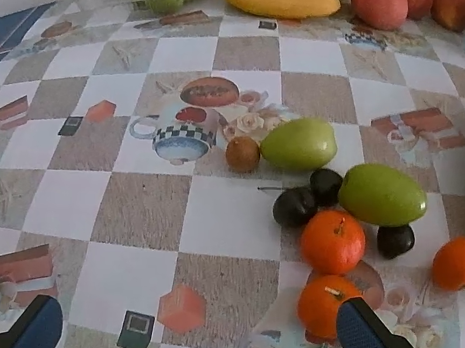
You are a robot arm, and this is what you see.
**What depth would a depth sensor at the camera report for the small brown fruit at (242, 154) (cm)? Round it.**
23 centimetres

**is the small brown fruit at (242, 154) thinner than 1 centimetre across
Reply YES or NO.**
NO

